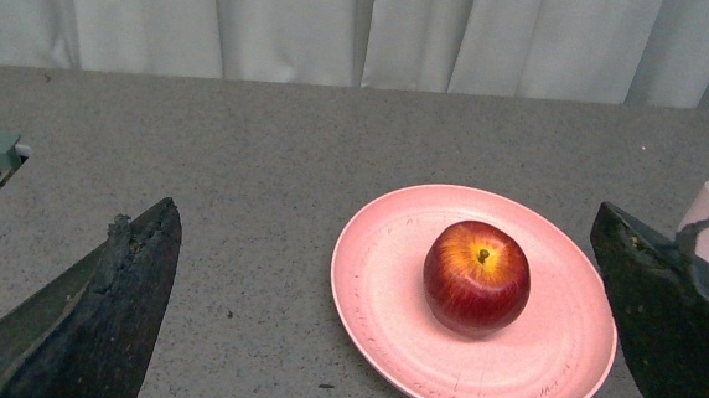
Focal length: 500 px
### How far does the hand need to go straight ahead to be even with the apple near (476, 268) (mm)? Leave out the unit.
174

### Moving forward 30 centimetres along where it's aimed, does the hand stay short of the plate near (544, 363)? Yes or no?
no

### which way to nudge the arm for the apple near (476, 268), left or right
right

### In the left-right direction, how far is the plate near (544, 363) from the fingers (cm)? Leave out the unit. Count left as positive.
-15

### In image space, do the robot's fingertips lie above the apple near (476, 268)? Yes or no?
yes

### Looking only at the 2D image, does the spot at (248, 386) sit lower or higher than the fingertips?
lower

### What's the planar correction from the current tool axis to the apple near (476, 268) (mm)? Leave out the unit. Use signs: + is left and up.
[-90, -196]

